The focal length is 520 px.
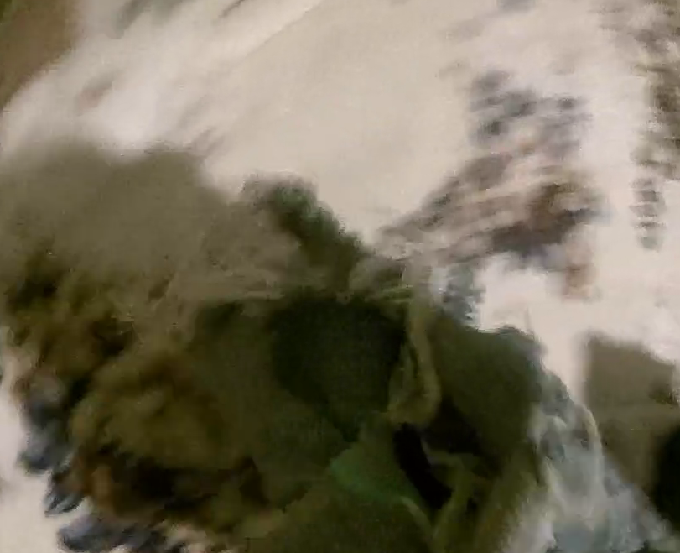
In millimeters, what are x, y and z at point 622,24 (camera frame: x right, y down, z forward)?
(347, -350, 543)

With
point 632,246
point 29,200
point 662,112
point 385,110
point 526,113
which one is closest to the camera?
point 29,200

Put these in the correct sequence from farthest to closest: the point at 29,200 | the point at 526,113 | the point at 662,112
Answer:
the point at 662,112, the point at 526,113, the point at 29,200

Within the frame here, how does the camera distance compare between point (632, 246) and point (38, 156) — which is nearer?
point (38, 156)

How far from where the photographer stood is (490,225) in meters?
0.365

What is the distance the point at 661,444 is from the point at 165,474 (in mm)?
378

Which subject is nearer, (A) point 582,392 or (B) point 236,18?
(B) point 236,18

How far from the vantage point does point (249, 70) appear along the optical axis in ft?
0.897

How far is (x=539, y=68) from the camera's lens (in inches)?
16.46

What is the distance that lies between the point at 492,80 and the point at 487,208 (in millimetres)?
110

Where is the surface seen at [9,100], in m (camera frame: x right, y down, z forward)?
(-0.158, -0.092, 0.200)

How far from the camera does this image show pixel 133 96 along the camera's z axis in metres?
0.237

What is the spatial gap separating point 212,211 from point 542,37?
1.184 feet

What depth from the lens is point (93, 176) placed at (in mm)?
225

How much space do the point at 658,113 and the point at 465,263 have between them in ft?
1.530

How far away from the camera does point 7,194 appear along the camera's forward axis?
201mm

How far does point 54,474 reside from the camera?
0.677 feet

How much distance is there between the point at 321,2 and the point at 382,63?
0.059m

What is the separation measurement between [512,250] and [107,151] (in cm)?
28.7

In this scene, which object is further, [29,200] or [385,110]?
[385,110]

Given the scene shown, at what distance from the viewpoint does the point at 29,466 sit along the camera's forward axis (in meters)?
0.201

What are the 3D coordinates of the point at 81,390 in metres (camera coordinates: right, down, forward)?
(-0.122, 0.047, 0.215)

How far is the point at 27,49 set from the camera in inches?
8.03
